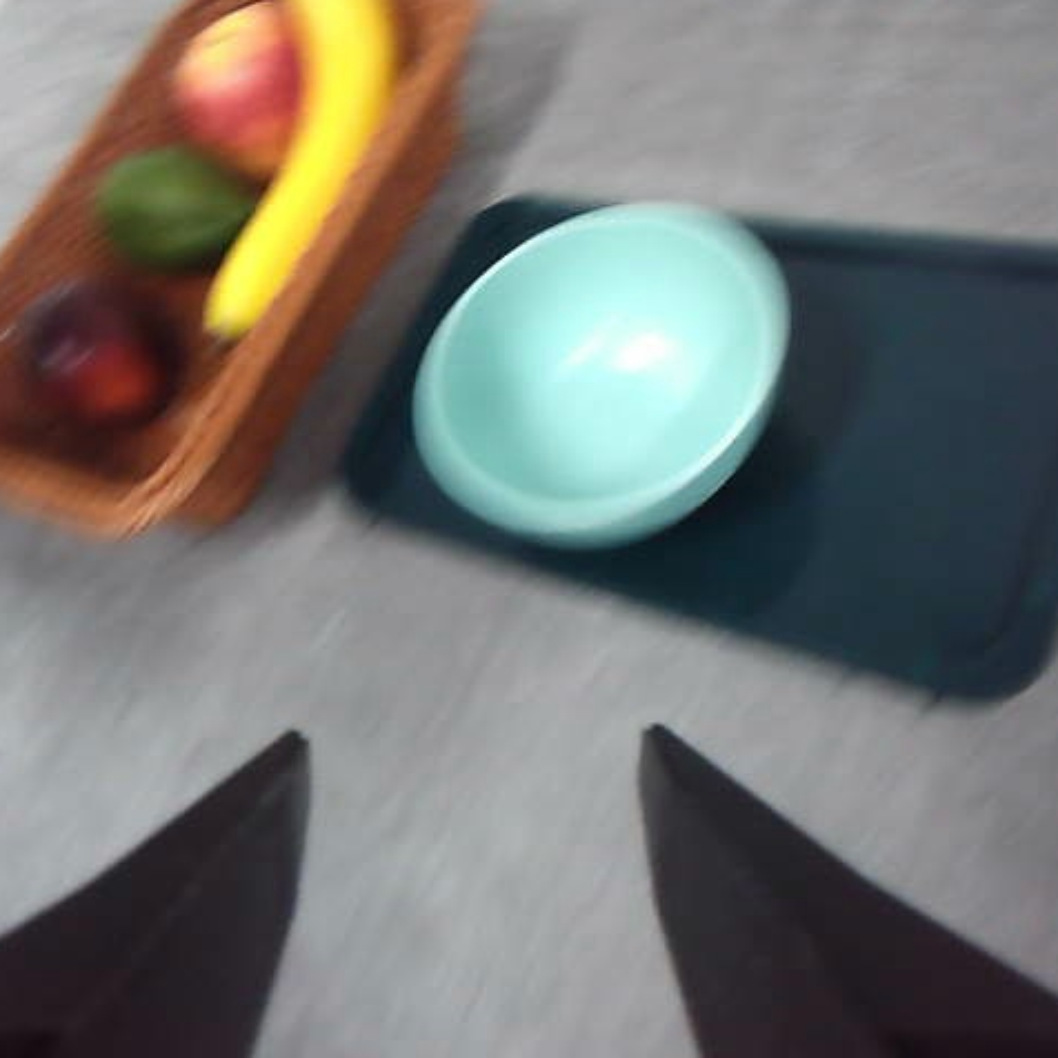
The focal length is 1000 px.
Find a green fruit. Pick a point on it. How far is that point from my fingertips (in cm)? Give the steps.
Where the fingertips would meet: pixel (477, 762), depth ≈ 12.3 cm
Green fruit: pixel (174, 203), depth ≈ 46.1 cm
Forward = object depth - fingertip depth = 46.1 - 12.3 = 33.8 cm
Right of the fingertips ≈ -13.6 cm
Down from the fingertips ≈ -17.6 cm
Straight-line distance = √(forward² + right² + down²) = √(33.8² + (-13.6)² + (-17.6)²) = 40.5 cm
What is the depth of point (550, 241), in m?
0.362
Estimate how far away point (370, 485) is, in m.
0.414
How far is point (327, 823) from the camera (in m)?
0.355
